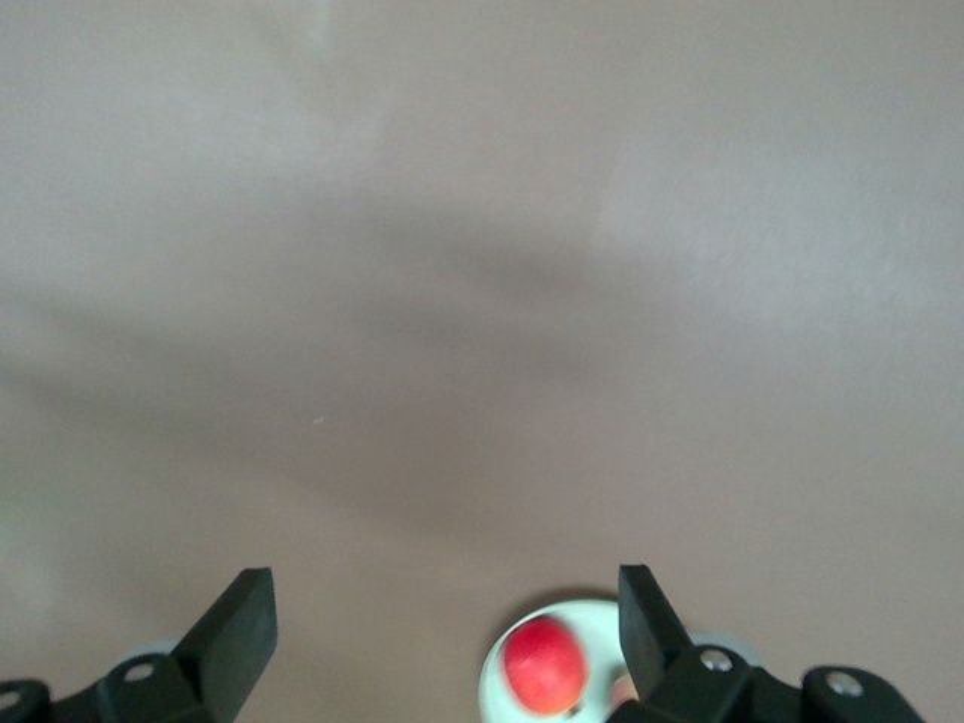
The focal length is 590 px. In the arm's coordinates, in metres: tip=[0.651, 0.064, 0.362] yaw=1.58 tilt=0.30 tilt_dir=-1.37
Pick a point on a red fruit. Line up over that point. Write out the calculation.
Red fruit: pixel (544, 661)
Spot straight below the gripper: (588, 363)
Error right in the picture: about -0.026 m
Error up in the picture: about -0.251 m
Picture right, in the arm's axes = (cos(yaw), sin(yaw)) = (cos(1.58), sin(1.58)) = (-0.009, 1.000)
Picture up, in the arm's axes = (-sin(yaw), cos(yaw)) = (-1.000, -0.009)
Move = error right * picture right + error up * picture up = -0.026 * (-0.009, 1.000) + (-0.251) * (-1.000, -0.009) = (0.251, -0.024) m
Target = tip + move = (0.651, 0.064) + (0.251, -0.024) = (0.902, 0.040) m
Distance to move = sqrt(0.251^2 + (-0.024)^2) = 0.252 m
Lined up before moving (within 0.02 m)? 0.252 >= 0.02, so no
